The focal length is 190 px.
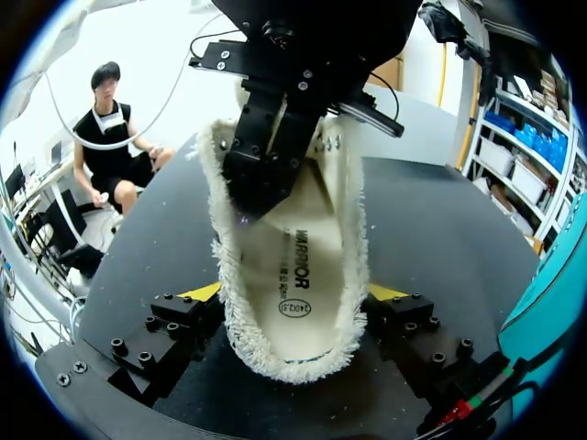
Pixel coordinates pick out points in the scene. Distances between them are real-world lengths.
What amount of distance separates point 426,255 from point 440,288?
3.9 cm

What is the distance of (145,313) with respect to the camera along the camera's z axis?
9.8 cm

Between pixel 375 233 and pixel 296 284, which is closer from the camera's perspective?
pixel 296 284

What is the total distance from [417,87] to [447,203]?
1506 millimetres

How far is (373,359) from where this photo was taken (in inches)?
3.45

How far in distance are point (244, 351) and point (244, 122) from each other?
0.382 feet

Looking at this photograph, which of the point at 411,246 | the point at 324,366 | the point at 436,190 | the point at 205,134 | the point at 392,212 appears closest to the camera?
the point at 324,366

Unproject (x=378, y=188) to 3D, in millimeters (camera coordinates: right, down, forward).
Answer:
(117, -40, 250)

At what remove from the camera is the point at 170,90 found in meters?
1.053

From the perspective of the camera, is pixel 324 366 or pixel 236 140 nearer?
pixel 324 366

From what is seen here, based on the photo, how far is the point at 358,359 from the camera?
0.089 m

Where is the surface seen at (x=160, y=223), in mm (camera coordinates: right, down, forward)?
(-147, 7, 178)

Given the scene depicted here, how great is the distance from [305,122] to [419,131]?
0.360 metres

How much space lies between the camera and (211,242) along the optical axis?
161 millimetres

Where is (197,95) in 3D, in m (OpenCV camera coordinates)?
(-0.736, -0.932, 1.148)

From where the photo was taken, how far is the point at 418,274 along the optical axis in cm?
13.8

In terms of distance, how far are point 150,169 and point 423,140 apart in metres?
1.370

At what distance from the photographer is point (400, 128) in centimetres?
9.3

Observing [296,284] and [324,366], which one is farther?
[296,284]

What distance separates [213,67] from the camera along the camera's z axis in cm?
7.8

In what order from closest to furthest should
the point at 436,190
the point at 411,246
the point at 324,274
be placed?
the point at 324,274 → the point at 411,246 → the point at 436,190

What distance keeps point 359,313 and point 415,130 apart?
39.0cm

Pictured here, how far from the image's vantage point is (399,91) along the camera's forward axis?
1195 mm
